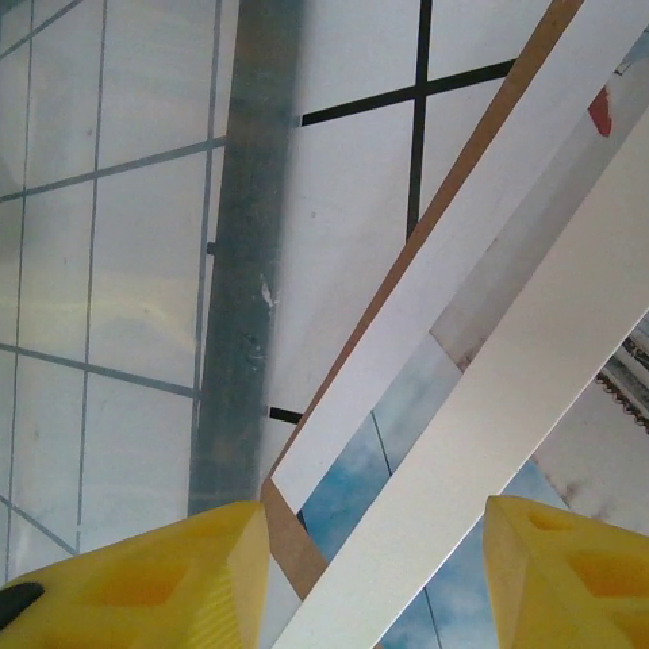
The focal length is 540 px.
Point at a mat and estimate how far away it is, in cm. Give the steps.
Position in the image: (538, 338)
Edges: (510, 308), (599, 369)
Apparent size = √((599 - 510)² + (369 - 308)²) = 108 px
Real size ≈ 2.5 cm
Distance = focal length × real size / apparent size = 540 × 2.5 / 108 = 12.5 cm
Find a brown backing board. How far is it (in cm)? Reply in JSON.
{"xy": [471, 165], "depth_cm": 13.8}
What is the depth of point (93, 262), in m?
0.274
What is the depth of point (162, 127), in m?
0.235
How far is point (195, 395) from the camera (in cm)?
21.4
